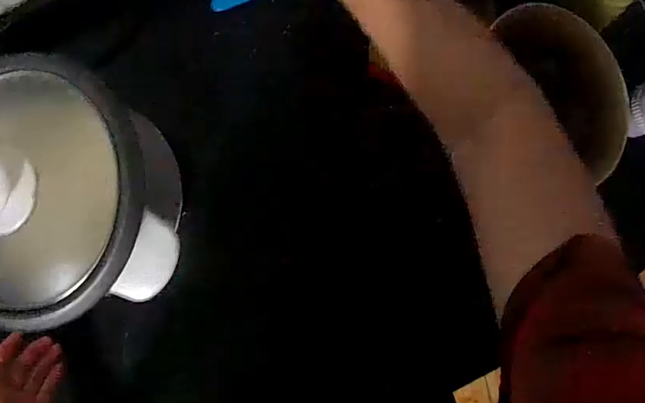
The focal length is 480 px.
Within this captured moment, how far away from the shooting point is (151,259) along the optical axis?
308mm

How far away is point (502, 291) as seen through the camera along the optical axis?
23.0 centimetres

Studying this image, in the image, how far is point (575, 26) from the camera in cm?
37.2

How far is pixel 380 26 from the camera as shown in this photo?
320 millimetres

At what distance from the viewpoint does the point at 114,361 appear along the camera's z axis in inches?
16.86

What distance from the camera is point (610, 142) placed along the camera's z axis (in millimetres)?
389
